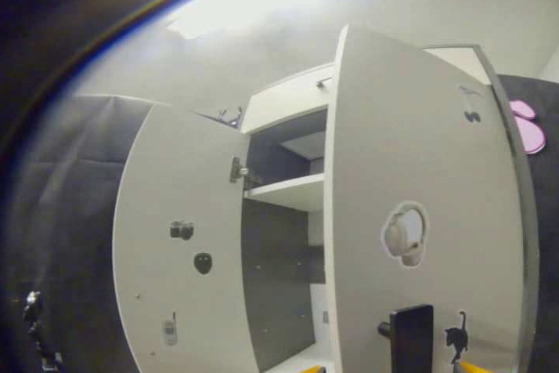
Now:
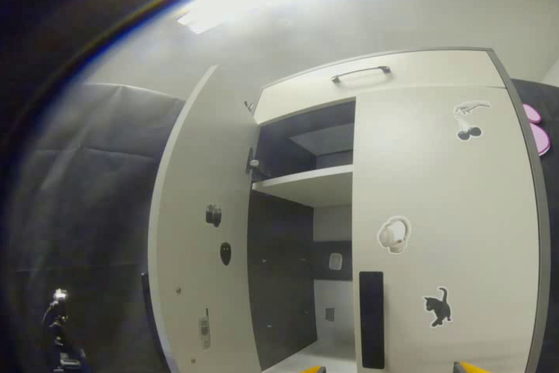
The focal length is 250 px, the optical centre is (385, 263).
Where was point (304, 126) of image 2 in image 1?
[293, 132]
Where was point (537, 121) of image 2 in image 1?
[531, 117]
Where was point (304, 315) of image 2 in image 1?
[301, 318]
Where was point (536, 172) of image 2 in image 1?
[522, 171]
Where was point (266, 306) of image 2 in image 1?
[262, 310]
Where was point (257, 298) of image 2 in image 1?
[252, 302]
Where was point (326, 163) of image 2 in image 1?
[315, 169]
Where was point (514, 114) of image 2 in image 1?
[498, 113]
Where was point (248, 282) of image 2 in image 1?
[243, 287]
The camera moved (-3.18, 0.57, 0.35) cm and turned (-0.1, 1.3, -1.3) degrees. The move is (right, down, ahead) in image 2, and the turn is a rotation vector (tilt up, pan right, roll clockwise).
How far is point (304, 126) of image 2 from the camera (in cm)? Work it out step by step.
Match in image 1: (293, 132)
Lens distortion: too large to triangulate
Depth by eye ~ 45.7 cm
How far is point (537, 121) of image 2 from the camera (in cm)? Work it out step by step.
Match in image 1: (531, 117)
Lens distortion: too large to triangulate
Depth by eye ~ 56.4 cm
